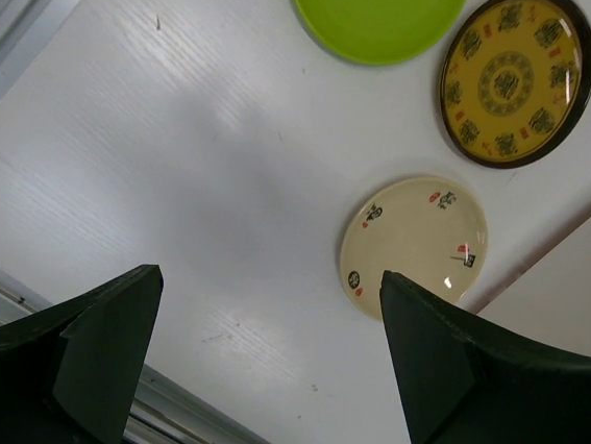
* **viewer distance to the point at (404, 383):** 118 millimeters
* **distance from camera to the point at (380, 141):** 369 millimeters
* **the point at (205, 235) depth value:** 362 millimeters
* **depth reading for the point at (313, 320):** 410 millimeters
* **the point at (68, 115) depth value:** 313 millimeters
